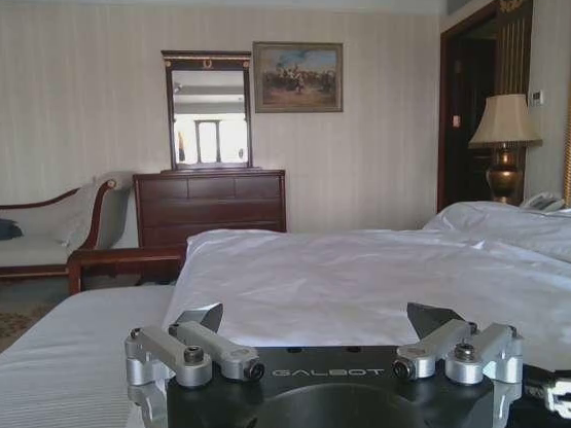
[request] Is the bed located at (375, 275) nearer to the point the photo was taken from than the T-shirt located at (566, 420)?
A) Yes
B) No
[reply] B
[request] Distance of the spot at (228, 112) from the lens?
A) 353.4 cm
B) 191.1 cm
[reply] A
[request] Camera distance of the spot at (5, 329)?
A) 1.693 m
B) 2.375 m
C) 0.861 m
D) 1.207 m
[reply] B
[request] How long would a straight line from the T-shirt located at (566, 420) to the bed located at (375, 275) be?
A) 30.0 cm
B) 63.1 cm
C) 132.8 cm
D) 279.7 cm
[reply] B
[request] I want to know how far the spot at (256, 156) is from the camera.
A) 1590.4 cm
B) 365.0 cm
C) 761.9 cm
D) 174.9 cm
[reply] B
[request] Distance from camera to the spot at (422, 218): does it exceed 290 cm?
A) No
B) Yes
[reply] B
